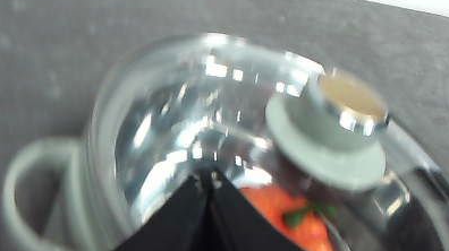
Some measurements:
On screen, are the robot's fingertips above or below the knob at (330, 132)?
Below
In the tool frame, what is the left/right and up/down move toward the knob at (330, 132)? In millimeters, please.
61 right, 41 down
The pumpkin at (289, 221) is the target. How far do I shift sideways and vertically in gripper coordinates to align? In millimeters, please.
50 right, 117 down
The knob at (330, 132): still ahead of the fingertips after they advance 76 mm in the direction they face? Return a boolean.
True
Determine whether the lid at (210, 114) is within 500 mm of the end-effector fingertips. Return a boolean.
True
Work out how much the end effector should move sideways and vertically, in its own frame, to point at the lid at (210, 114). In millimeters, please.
2 right, 80 down
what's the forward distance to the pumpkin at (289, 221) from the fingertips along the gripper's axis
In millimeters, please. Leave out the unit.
147
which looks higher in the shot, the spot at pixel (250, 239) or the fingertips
The fingertips
